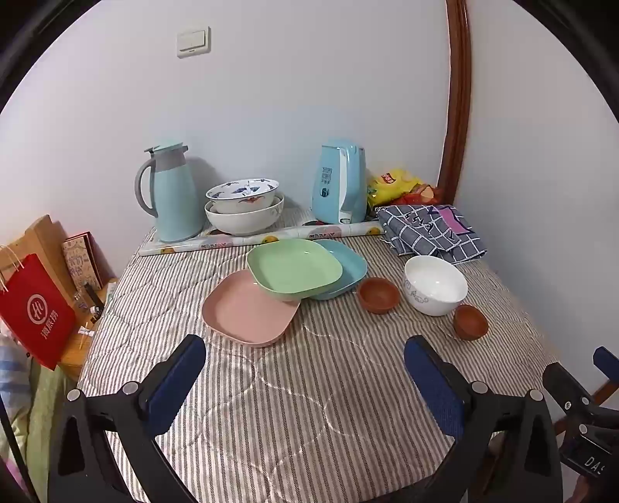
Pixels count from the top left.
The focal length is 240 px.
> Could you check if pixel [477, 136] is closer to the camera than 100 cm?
yes
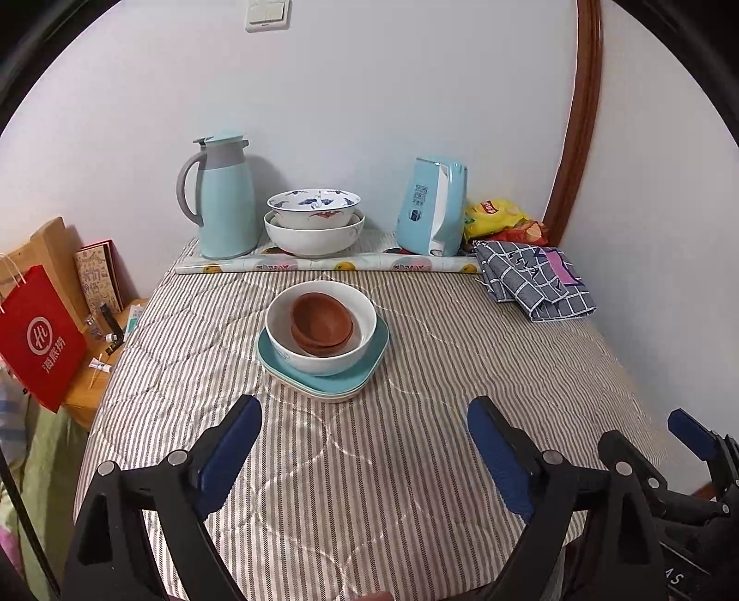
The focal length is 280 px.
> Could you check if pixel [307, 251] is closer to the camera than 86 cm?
yes
